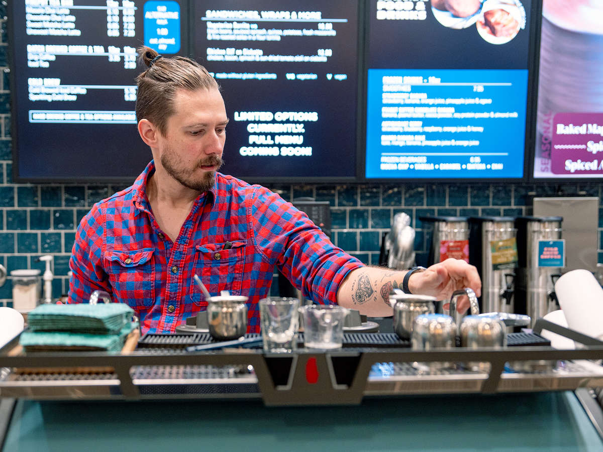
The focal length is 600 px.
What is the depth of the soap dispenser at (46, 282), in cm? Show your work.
Opposite edges: (46, 254), (46, 303)
Actual size across the view ≈ 23.9 cm
Size in the image = 303 − 254 = 49 px
Depth = focal length × actual size ÷ size in the image = 600 × 23.9 ÷ 49 = 292.7 cm
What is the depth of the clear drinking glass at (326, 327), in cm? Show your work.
Opposite edges: (299, 311), (348, 311)
Actual size across the view ≈ 8.5 cm
Size in the image = 348 − 299 = 49 px
Depth = focal length × actual size ÷ size in the image = 600 × 8.5 ÷ 49 = 104.1 cm
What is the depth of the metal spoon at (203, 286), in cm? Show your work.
Opposite edges: (194, 275), (209, 300)
Actual size across the view ≈ 5.9 cm
Size in the image = √((209 − 194)² + (300 − 275)²) = 29 px
Depth = focal length × actual size ÷ size in the image = 600 × 5.9 ÷ 29 = 122.1 cm
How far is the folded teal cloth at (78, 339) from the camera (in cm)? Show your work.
Opposite edges: (19, 340), (133, 330)
Actual size across the view ≈ 18.3 cm
Size in the image = √((133 − 19)² + (340 − 330)²) = 114 px
Depth = focal length × actual size ÷ size in the image = 600 × 18.3 ÷ 114 = 96.3 cm
